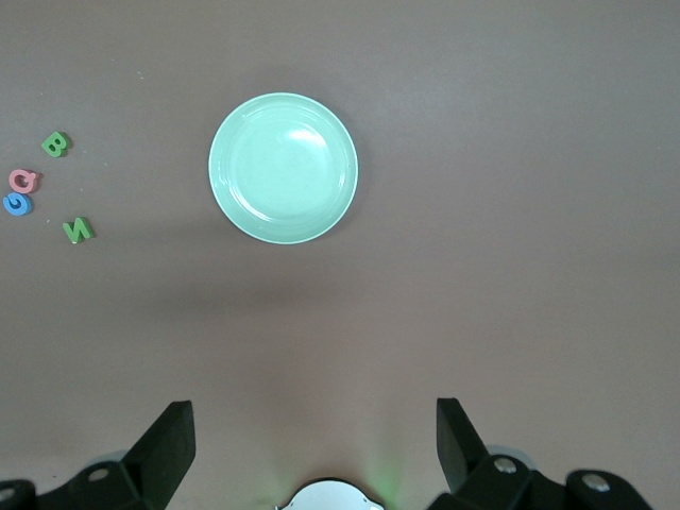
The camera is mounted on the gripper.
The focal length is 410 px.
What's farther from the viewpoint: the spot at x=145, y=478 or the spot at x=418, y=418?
spot at x=418, y=418
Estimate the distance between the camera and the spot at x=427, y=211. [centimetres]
59.0
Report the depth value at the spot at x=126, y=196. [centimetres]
57.8
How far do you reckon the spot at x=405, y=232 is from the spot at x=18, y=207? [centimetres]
55.0
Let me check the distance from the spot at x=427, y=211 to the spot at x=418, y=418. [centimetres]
34.0
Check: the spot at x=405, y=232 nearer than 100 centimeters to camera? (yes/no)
yes
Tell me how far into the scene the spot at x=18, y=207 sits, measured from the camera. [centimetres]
57.5
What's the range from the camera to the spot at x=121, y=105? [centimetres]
54.8
